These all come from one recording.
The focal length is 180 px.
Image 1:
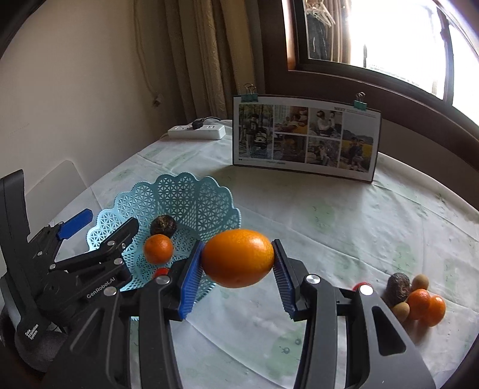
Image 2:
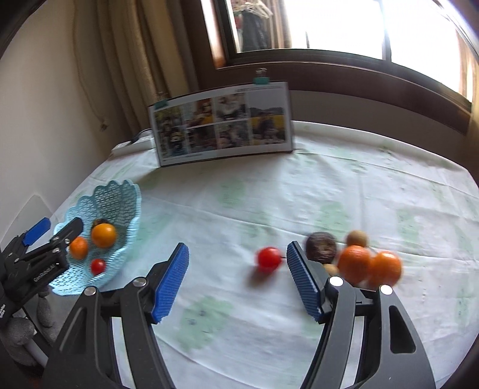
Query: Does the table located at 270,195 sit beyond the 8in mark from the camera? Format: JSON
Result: {"result": true}
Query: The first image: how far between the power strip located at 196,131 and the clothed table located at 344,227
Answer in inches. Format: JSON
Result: {"result_in": 17.6}
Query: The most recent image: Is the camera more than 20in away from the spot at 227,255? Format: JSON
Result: {"result": false}
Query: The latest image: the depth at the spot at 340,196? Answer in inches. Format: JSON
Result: {"result_in": 9.5}
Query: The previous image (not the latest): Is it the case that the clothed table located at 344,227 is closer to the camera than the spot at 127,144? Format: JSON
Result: {"result": true}
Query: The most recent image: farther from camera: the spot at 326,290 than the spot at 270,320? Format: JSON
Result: {"result": false}
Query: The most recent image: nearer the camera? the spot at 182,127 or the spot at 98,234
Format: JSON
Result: {"result": "spot at 98,234"}
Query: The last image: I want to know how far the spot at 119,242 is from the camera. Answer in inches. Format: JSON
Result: {"result_in": 9.4}
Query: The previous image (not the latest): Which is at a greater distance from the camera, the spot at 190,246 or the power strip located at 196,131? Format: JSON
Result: {"result": "power strip located at 196,131"}
